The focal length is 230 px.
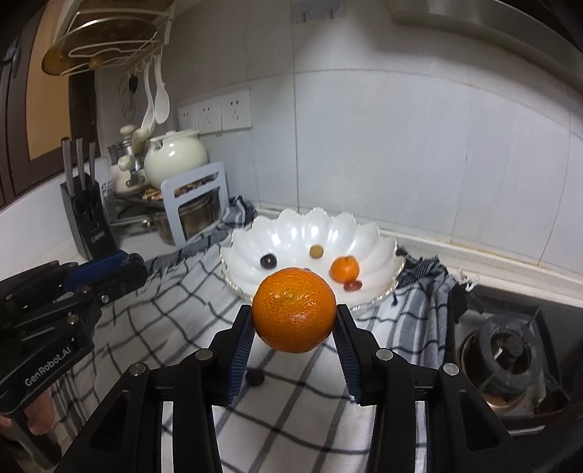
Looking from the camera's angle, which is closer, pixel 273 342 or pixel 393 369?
pixel 393 369

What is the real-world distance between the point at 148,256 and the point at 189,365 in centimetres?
51.7

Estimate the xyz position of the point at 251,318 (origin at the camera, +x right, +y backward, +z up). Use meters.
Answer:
(-0.020, -0.111, -0.041)

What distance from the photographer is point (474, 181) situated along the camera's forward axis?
0.322m

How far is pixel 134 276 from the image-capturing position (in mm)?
126

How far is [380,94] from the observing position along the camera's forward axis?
33.8cm

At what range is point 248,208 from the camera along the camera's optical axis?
0.549m

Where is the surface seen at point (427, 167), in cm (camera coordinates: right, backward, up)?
(24.6, -36.0, 13.0)

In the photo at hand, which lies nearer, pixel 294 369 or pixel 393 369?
pixel 393 369

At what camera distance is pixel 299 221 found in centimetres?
47.4

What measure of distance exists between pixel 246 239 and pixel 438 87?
0.448 m

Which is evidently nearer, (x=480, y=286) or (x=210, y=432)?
(x=210, y=432)

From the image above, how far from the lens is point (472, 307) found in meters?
0.234

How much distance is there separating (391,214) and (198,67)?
597mm

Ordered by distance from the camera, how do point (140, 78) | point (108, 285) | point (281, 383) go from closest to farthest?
point (108, 285) → point (281, 383) → point (140, 78)

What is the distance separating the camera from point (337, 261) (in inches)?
14.51

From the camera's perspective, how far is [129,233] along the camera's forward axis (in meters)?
0.602

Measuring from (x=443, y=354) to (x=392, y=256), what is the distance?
0.182m

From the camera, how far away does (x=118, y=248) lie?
1.717ft

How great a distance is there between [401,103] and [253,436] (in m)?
0.521

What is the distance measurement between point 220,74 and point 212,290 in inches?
19.35

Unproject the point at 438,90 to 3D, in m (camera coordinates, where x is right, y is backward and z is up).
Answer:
(0.250, -0.284, 0.256)

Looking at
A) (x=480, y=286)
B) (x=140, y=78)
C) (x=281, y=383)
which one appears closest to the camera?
(x=281, y=383)
